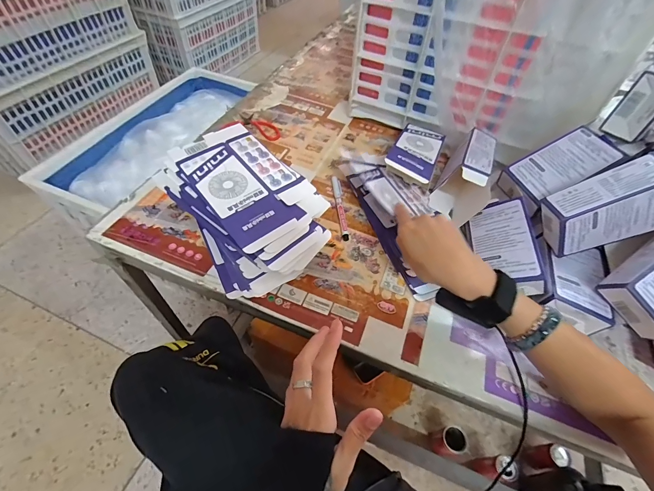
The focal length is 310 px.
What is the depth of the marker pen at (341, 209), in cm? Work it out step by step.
Opposite edges: (335, 176), (345, 241)
Actual span across the line of sight ≈ 11.2 cm
Span in the image = √((345 - 335)² + (241 - 176)²) = 66 px
Distance from the camera = focal length × actual span / span in the image = 310 × 11.2 / 66 = 52.6 cm
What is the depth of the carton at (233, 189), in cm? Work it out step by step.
Opposite edges: (195, 142), (288, 231)
Actual span across the line of sight ≈ 17.8 cm
Span in the image = √((288 - 195)² + (231 - 142)²) = 129 px
Distance from the camera = focal length × actual span / span in the image = 310 × 17.8 / 129 = 42.8 cm
